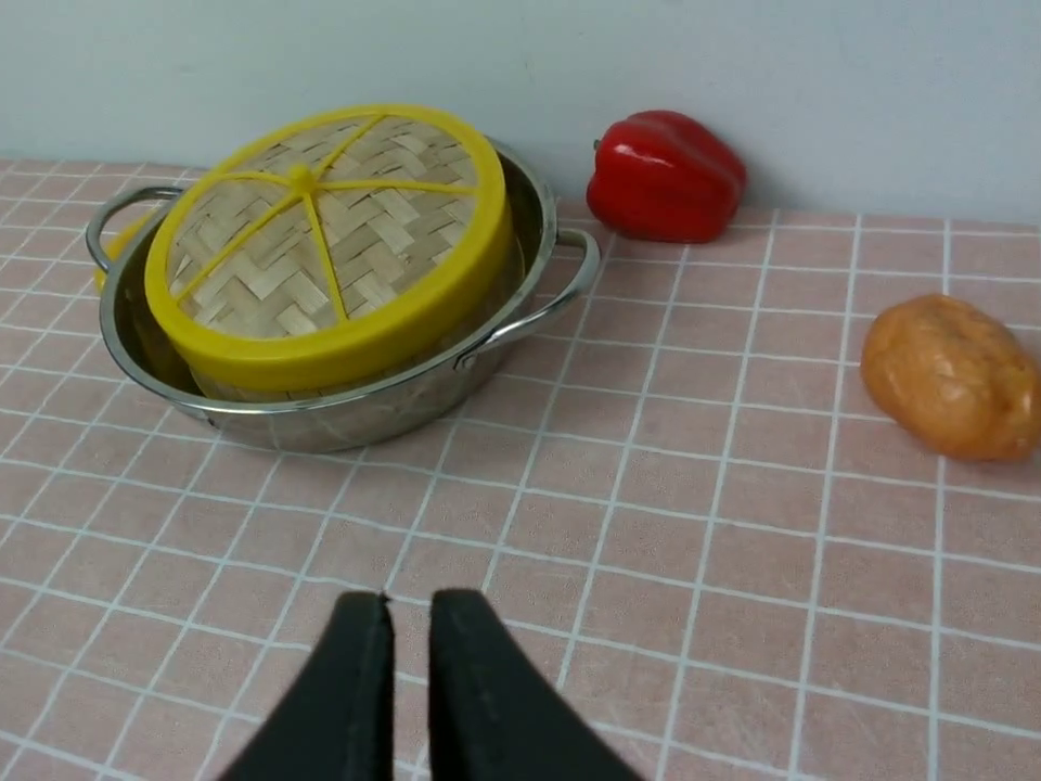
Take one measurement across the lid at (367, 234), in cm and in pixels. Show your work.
Physical span ≈ 21.1 cm
Edge pixels: (161, 325), (502, 175)
Span in the image = √((502 - 161)² + (325 - 175)²) = 373 px
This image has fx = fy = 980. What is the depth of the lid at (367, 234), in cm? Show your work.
Depth = focal length · physical span / span in the image = 980 · 21.1 / 373 = 55.4 cm
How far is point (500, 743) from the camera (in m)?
0.08
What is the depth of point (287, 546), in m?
0.53
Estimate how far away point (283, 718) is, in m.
0.09
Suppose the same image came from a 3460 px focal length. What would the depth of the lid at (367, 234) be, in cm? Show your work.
Depth = focal length · physical span / span in the image = 3460 · 21.1 / 373 = 195.7 cm
